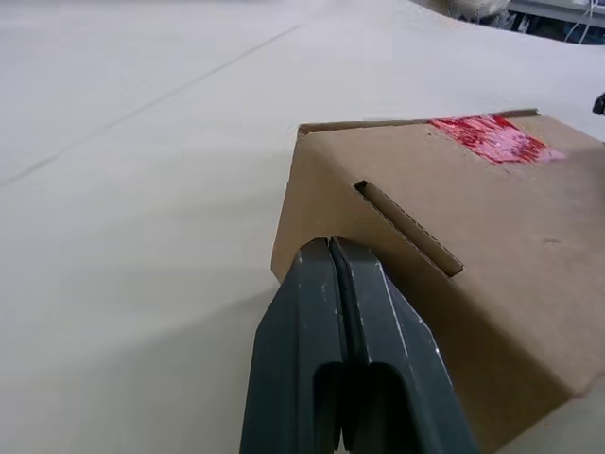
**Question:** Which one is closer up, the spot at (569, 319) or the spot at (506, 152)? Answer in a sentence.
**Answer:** Between the spot at (506, 152) and the spot at (569, 319), the nearer to the camera turns out to be the spot at (569, 319).

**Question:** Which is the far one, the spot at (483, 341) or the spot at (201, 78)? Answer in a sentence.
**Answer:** Of the spot at (483, 341) and the spot at (201, 78), the more distant from the viewpoint is the spot at (201, 78).

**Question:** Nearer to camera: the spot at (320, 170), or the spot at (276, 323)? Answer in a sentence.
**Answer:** Of the spot at (320, 170) and the spot at (276, 323), the camera is closer to the spot at (276, 323).

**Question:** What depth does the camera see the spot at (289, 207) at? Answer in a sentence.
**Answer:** From the viewpoint of this photo, the spot at (289, 207) is 12.4 centimetres away.

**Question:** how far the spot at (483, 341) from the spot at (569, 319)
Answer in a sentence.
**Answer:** The actual distance between the spot at (483, 341) and the spot at (569, 319) is close to 1.9 centimetres.

